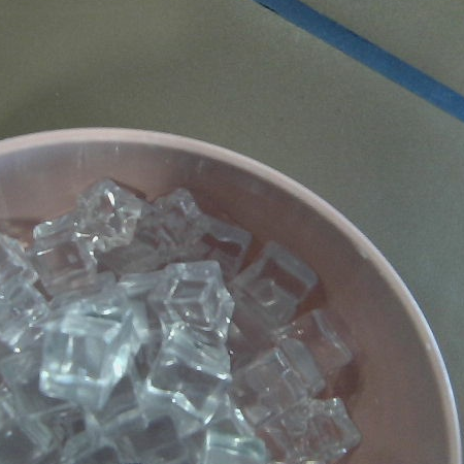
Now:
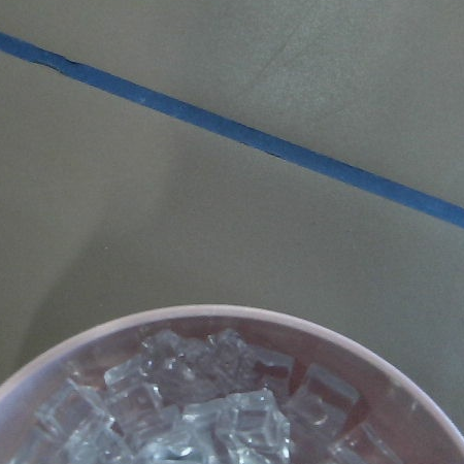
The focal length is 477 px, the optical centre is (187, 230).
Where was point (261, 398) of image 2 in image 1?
[206, 271]
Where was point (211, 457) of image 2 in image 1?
[143, 329]
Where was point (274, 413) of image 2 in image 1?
[219, 289]
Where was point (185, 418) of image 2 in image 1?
[119, 285]
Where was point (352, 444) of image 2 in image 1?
[299, 333]
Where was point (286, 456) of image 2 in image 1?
[224, 335]
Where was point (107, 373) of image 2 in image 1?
[37, 228]
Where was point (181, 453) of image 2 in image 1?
[103, 312]
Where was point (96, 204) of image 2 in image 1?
[49, 40]
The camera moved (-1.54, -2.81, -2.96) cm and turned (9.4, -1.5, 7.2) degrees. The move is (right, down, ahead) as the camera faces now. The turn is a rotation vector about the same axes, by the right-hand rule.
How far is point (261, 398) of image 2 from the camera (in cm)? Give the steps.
In image 1: (206, 271)
Lens distortion: small
With the camera's turn undone = (206, 271) rotated by (-9.4, 1.5, -7.2) degrees = (229, 348)
Shift in y = 348 - 398 = -50 px
Pixels from centre = 348 - 230 = 118 px
Depth = (focal length * move down - pixels from centre * move ahead) / shift = (477 * (-2.81) - 118 * (-2.96)) / (-50) = (-1340.37 - (-349.28)) / (-50) = -991.09 / (-50) = 19.8 cm
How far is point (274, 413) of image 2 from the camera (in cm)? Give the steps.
In image 1: (219, 289)
Lens distortion: small
With the camera's turn undone = (219, 289) rotated by (-9.4, 1.5, -7.2) degrees = (245, 365)
Shift in y = 365 - 413 = -48 px
Pixels from centre = 365 - 230 = 135 px
Depth = (focal length * move down - pixels from centre * move ahead) / shift = (477 * (-2.81) - 135 * (-2.96)) / (-48) = (-1340.37 - (-399.6)) / (-48) = -940.77 / (-48) = 19.6 cm
